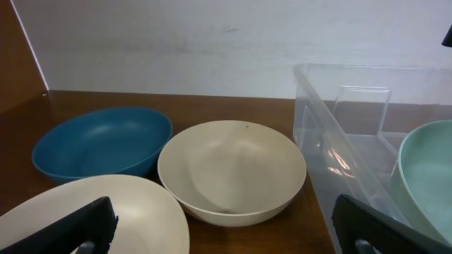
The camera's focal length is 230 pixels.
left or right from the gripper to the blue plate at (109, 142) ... left
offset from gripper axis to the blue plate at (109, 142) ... left: 9 in; down: 6 in
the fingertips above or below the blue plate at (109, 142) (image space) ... below
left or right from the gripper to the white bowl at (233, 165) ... right
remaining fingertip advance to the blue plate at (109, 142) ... 12 in
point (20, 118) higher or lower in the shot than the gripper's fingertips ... higher
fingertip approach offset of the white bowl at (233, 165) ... 9 in
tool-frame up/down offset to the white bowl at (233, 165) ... down: 6 in
